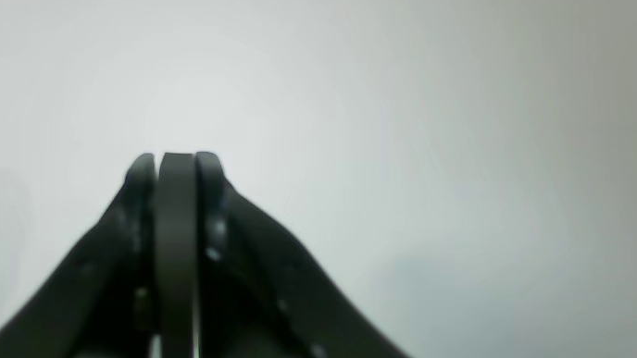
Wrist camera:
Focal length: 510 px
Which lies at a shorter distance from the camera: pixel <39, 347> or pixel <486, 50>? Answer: Pixel <39, 347>.
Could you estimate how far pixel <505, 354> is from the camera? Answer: 21.5 centimetres.
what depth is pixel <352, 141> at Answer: 20.1 centimetres.
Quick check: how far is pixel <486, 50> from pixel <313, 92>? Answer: 7.2 centimetres.
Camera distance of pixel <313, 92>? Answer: 19.7 centimetres.
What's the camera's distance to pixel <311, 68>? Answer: 19.8 centimetres.
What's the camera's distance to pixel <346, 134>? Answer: 20.0 centimetres.
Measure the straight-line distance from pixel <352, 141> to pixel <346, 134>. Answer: 0.3 centimetres.
